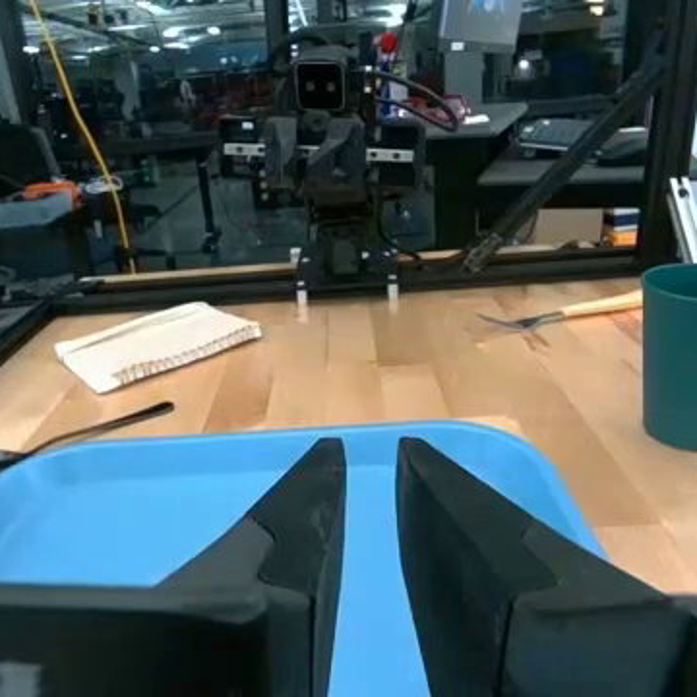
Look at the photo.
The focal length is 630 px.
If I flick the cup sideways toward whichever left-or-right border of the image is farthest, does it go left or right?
left

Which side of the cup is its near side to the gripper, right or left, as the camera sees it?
left

